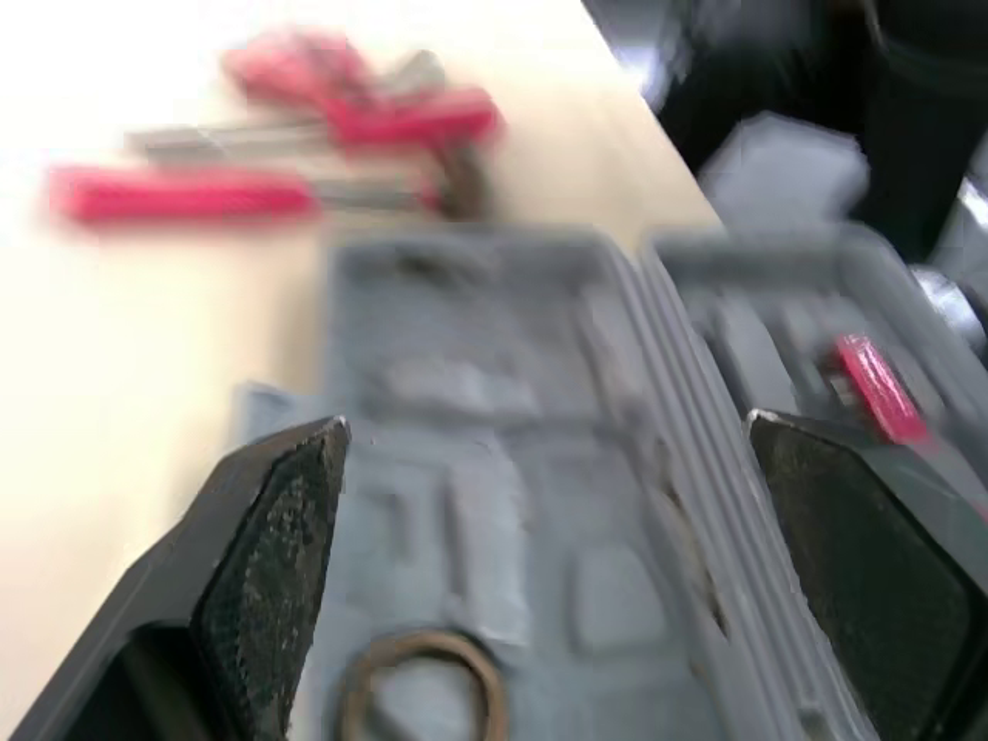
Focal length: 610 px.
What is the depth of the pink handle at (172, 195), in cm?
26.5
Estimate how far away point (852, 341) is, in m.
0.233
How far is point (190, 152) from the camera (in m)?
0.288
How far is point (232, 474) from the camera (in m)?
0.072
